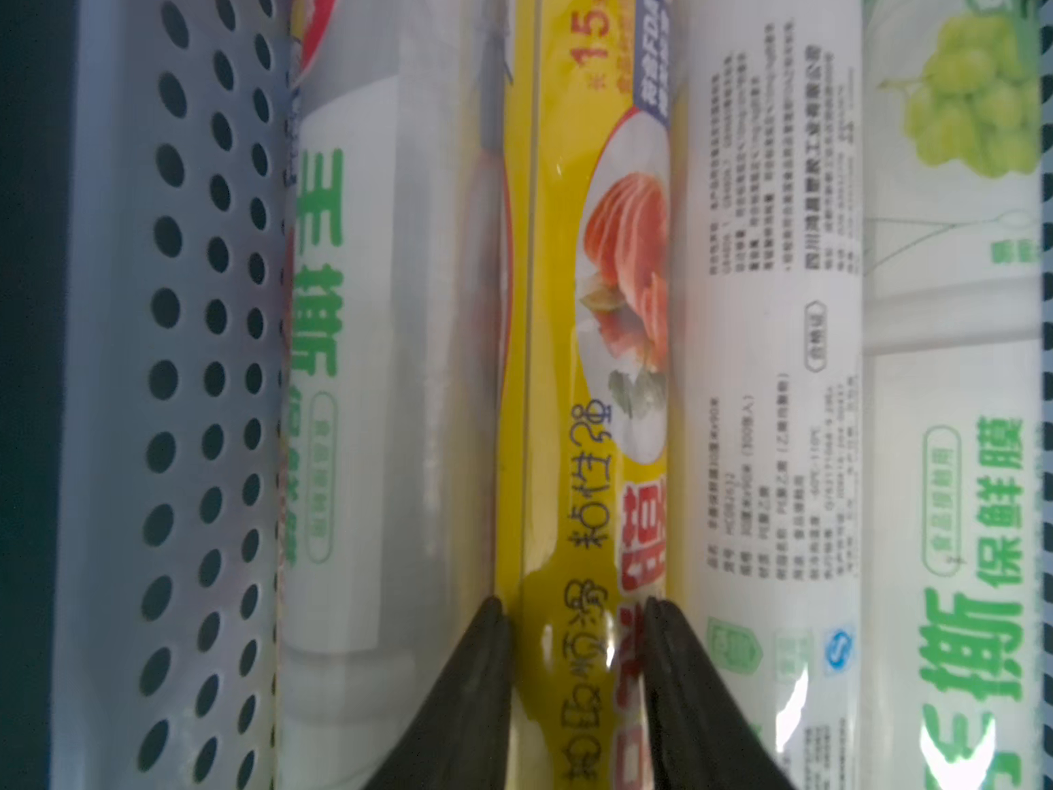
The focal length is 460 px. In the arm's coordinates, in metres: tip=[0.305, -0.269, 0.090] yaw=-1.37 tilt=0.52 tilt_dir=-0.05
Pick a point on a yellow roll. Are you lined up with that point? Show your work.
Yellow roll: pixel (573, 328)
Going straight down, the gripper lands at: (585, 632)
Offset right in the picture ~ -0.005 m
Offset up in the picture ~ 0.058 m
Picture right, in the arm's axes = (cos(yaw), sin(yaw)) = (cos(-1.37), sin(-1.37)) = (0.199, -0.980)
Picture up, in the arm's axes = (-sin(yaw), cos(yaw)) = (0.980, 0.199)
Move = offset right * picture right + offset up * picture up = -0.005 * (0.199, -0.980) + 0.058 * (0.980, 0.199) = (0.056, 0.016) m
New position = tip + move = (0.305, -0.269) + (0.056, 0.016) = (0.361, -0.253) m
Length of the move = sqrt(0.056**2 + 0.016**2) = 0.058 m
Lined up (within 0.02 m)? 0.058 >= 0.02, so no
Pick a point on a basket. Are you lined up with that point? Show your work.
Basket: pixel (206, 397)
Going straight down, the gripper lands at: (585, 632)
Offset right in the picture ~ -0.091 m
Offset up in the picture ~ 0.046 m
Picture right, in the arm's axes = (cos(yaw), sin(yaw)) = (cos(-1.37), sin(-1.37)) = (0.199, -0.980)
Picture up, in the arm's axes = (-sin(yaw), cos(yaw)) = (0.980, 0.199)
Move = offset right * picture right + offset up * picture up = -0.091 * (0.199, -0.980) + 0.046 * (0.980, 0.199) = (0.027, 0.098) m
New position = tip + move = (0.305, -0.269) + (0.027, 0.098) = (0.332, -0.171) m
Length of the move = sqrt(0.027**2 + 0.098**2) = 0.102 m
Lined up (within 0.02 m)? 0.102 >= 0.02, so no
